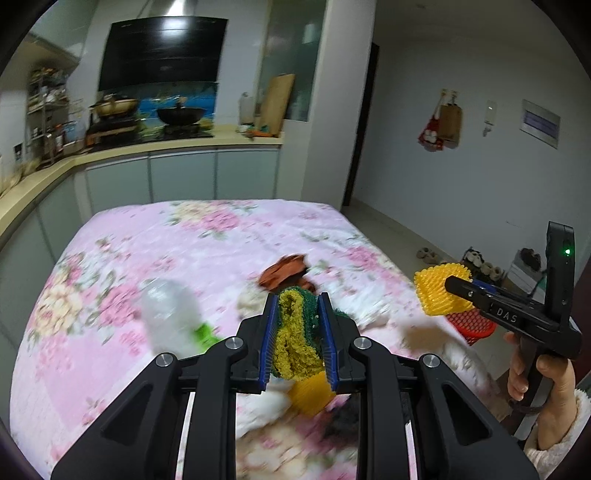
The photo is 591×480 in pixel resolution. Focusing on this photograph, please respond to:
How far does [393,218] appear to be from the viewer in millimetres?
2292

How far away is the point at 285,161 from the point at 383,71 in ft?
6.05

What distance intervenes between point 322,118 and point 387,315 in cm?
103.2

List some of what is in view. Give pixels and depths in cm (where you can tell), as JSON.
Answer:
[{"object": "clear bottle", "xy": [168, 314]}, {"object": "soft sponge", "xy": [297, 332], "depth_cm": 10.2}]

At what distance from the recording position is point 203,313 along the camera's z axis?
0.860ft

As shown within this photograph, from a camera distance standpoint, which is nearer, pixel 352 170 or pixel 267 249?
pixel 267 249

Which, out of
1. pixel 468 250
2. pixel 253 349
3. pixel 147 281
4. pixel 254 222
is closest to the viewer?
pixel 253 349

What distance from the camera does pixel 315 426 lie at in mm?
161

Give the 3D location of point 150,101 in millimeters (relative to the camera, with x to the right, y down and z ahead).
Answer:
(-990, -987, 1093)

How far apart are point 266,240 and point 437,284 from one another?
31.0 cm

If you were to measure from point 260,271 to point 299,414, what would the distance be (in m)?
0.22

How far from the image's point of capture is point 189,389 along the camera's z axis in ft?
0.20

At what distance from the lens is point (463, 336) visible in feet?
0.95

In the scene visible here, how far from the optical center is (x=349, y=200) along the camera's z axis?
270.4 centimetres

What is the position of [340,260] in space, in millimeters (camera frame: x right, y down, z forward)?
(82, 27, 402)

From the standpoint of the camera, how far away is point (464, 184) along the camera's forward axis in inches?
60.17

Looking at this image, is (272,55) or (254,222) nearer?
(254,222)

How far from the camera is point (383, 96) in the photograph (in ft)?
6.38
